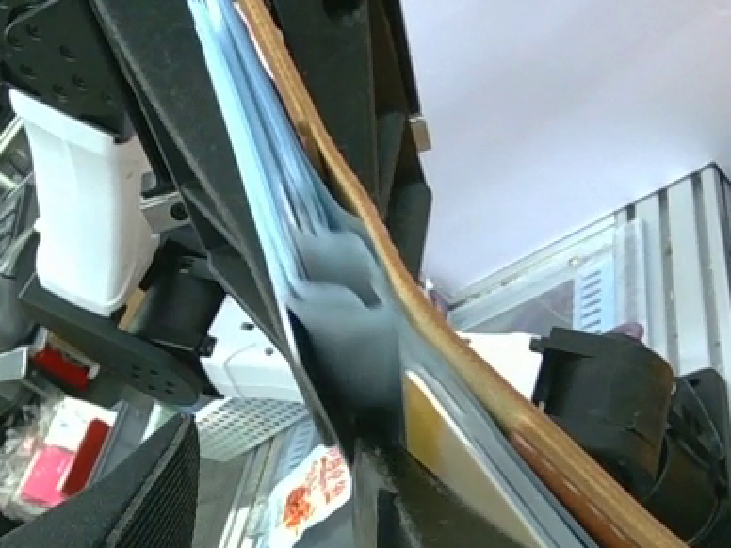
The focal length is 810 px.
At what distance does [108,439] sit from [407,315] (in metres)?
3.800

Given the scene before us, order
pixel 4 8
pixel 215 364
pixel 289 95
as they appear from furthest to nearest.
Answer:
pixel 215 364 → pixel 4 8 → pixel 289 95

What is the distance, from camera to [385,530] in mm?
97

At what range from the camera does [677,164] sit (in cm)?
69.1

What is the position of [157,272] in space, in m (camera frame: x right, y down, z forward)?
(-0.131, -0.001, 0.502)

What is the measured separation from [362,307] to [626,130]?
0.614 metres

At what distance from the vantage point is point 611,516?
104mm

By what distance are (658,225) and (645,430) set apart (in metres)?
0.316

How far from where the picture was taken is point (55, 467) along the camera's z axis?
3.450 meters

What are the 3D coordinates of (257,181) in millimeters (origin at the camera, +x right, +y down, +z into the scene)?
(-16, -13, 116)

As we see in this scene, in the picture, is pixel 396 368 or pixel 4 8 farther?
pixel 4 8

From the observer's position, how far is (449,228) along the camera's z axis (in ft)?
2.595

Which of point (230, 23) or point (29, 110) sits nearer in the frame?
point (230, 23)

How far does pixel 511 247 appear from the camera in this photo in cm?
79.2

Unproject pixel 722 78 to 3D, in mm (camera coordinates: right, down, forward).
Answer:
(264, -145, 631)

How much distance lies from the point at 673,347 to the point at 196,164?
50.6 cm

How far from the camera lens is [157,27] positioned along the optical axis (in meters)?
0.160

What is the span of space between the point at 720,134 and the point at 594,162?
0.097 m

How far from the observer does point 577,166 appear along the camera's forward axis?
2.338 feet

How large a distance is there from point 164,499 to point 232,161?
76 mm

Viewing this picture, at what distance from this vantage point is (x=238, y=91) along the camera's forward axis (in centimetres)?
11.7

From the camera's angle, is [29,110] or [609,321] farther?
[609,321]

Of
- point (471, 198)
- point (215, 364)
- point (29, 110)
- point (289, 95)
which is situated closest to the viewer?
point (289, 95)
